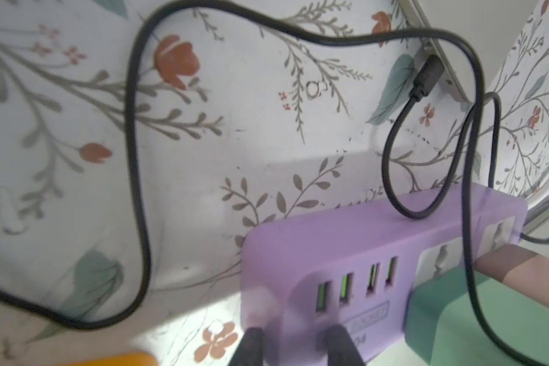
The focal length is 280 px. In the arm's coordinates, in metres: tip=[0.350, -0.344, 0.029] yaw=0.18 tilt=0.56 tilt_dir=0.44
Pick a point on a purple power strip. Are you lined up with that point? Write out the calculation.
Purple power strip: pixel (303, 252)
Where the gripper would land: (303, 341)
Offset right in the image ≈ 0.002 m
Offset up in the image ≈ 0.029 m
Image right, in the arm's axes = (cos(yaw), sin(yaw)) = (cos(0.18), sin(0.18)) = (0.984, 0.179)
Image up, in the arm's axes = (-sin(yaw), cos(yaw)) = (-0.179, 0.984)
Move = offset right × image right + offset up × image up = 0.002 × (0.984, 0.179) + 0.029 × (-0.179, 0.984) = (-0.003, 0.029) m
Goal = tip + move = (0.350, -0.344) + (-0.003, 0.029) = (0.347, -0.315) m
Length of the move = √((-0.003)² + 0.029²) = 0.029 m
Lined up (within 0.02 m)? 0.029 ≥ 0.02, so no
